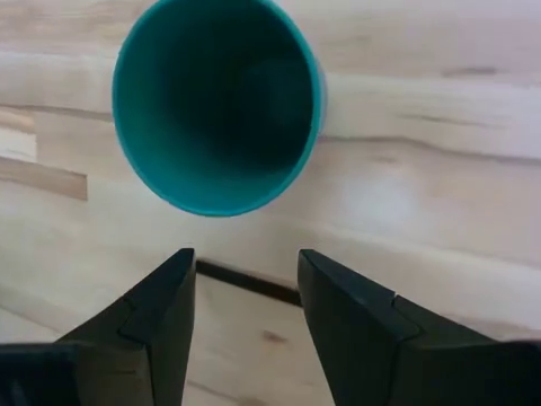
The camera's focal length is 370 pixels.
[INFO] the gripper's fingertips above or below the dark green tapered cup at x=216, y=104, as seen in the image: Below
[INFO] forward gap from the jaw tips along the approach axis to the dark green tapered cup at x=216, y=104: 12 centimetres
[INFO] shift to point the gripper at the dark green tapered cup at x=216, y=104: Left 1 centimetre / up 3 centimetres
